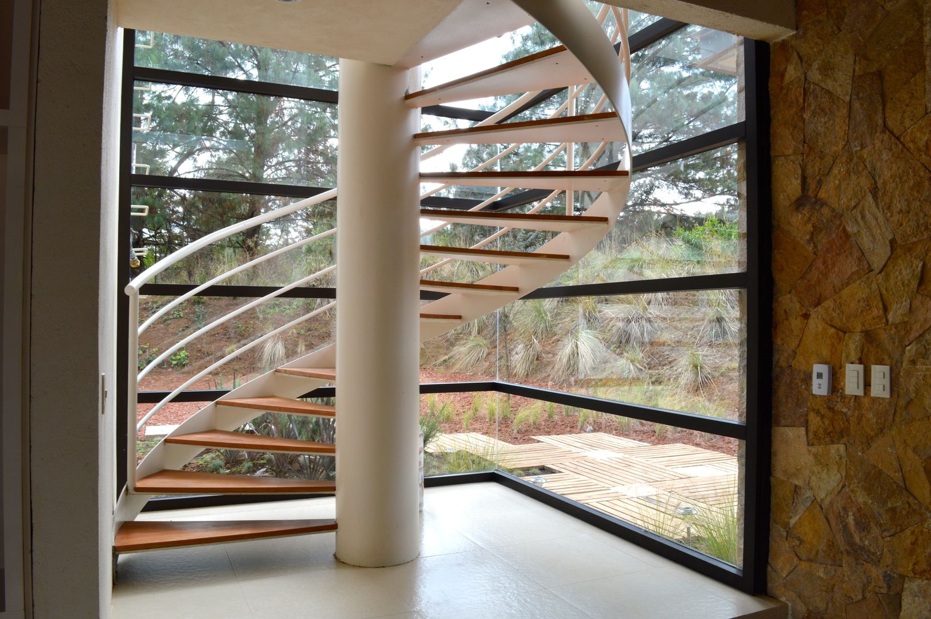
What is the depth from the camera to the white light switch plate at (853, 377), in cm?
263.7
